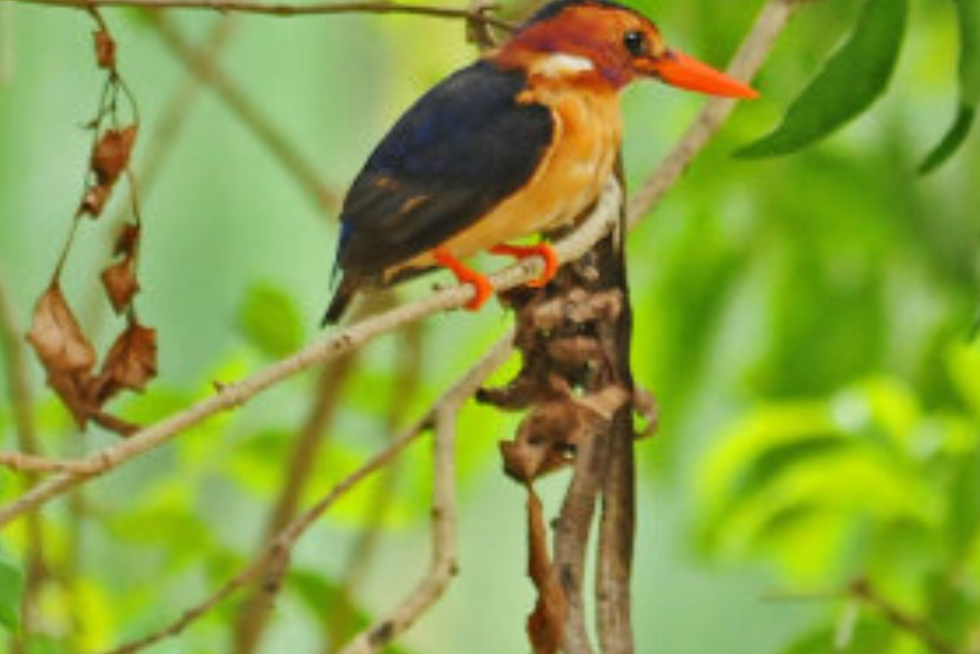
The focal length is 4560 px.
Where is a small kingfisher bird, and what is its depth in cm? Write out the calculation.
Pixel: (505, 148)
Opposite edges: (323, 323), (656, 29)
Size in the image = sqrt((656 - 323)^2 + (323 - 29)^2) = 444 px
True size ≈ 9.3 cm
Distance from the camera = focal length * true size / size in the image = 4560 * 9.3 / 444 = 95.5 cm
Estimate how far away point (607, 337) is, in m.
0.989
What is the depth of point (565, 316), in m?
0.987
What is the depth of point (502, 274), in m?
0.979
